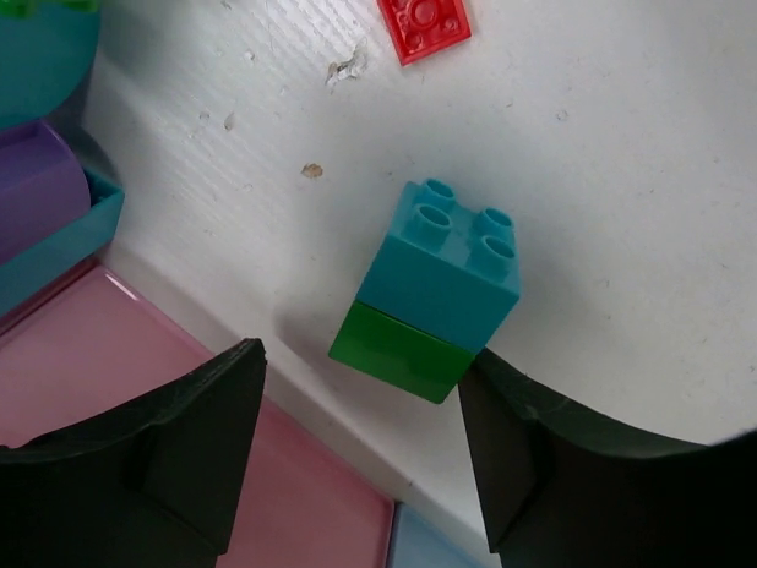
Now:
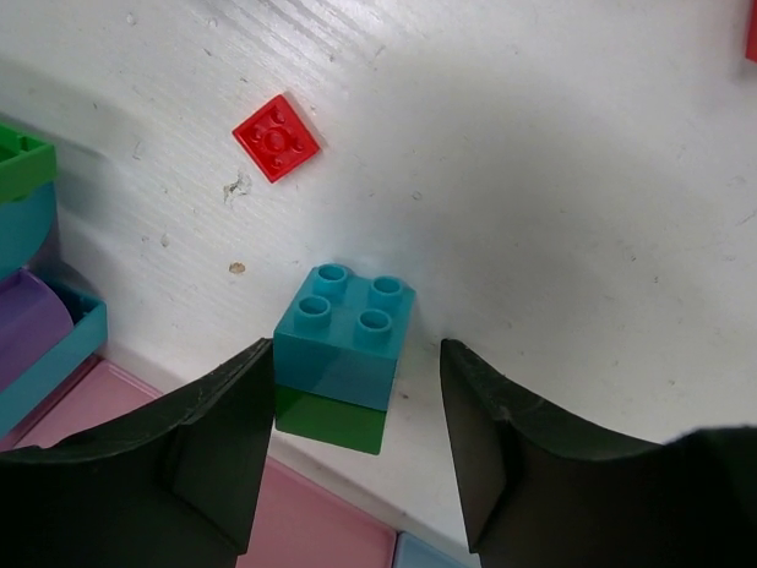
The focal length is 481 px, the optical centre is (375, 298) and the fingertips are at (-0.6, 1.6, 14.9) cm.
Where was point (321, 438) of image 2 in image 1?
[378, 374]
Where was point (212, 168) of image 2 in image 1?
[325, 36]
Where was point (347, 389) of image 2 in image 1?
[441, 319]
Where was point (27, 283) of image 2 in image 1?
[44, 139]
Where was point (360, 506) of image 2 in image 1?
[363, 470]
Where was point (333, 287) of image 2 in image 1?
[443, 204]
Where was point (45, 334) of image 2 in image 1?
[58, 208]
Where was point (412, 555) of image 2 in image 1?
[411, 533]
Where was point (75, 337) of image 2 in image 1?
[79, 227]
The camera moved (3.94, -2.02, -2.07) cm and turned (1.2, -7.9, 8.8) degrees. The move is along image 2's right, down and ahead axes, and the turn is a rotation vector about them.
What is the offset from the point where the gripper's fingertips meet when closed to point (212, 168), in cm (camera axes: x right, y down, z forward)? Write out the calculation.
In image 1: (325, 36)
Lens distortion: small
With the camera's turn undone = (325, 36) rotated by (-1.2, 7.9, -8.8) degrees = (354, 57)
Disparity in x = 354 − 212 = 142 px
Pixels from centre = 354 − 375 = -21 px
Depth = (focal length × move right − pixels from centre × move ahead) ÷ disparity = (481 × 3.94 − (-21) × (-2.07)) ÷ 142 = (1895.14 − 43.47) ÷ 142 = 1851.67 ÷ 142 = 13.0 cm
Right of the camera = (x − centre x) × depth ÷ focal length = (212 − 375) × 13.0 ÷ 481 = -4.4 cm
Down from the camera = (y − centre y) × depth ÷ focal length = (168 − 298) × 13.0 ÷ 481 = -3.5 cm
From the fingertips = (right, down, depth) − fingertips = (-4.4, -3.5, 13.0) − (-0.6, 1.6, 14.9) = (-3.8, -5.1, -1.9) cm
Between the fingers? no
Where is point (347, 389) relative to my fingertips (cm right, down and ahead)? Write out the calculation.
In image 1: (441, 319)
Lens distortion: small
With the camera's turn undone = (441, 319) rotated by (-1.2, 7.9, -8.8) degrees = (513, 314)
Disparity in x = 513 − 347 = 166 px
Pixels from centre = 513 − 375 = 138 px
Depth = (focal length × move right − pixels from centre × move ahead) ÷ disparity = (481 × 3.94 − 138 × (-2.07)) ÷ 166 = (1895.14 − (-285.66)) ÷ 166 = 2180.8 ÷ 166 = 13.1 cm
Right of the camera = (x − centre x) × depth ÷ focal length = (347 − 375) × 13.1 ÷ 481 = -0.8 cm
Down from the camera = (y − centre y) × depth ÷ focal length = (389 − 298) × 13.1 ÷ 481 = 2.5 cm
From the fingertips = (right, down, depth) − fingertips = (-0.8, 2.5, 13.1) − (-0.6, 1.6, 14.9) = (-0.2, 0.9, -1.8) cm
Between the fingers? yes
